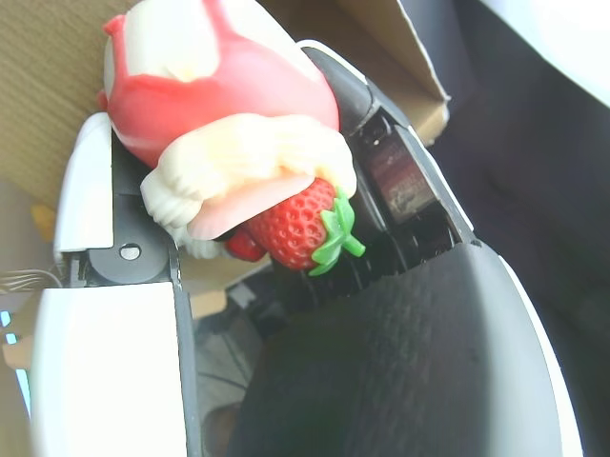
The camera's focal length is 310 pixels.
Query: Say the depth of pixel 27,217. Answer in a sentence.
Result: From the viewpoint of this photo, pixel 27,217 is 28.3 cm away.
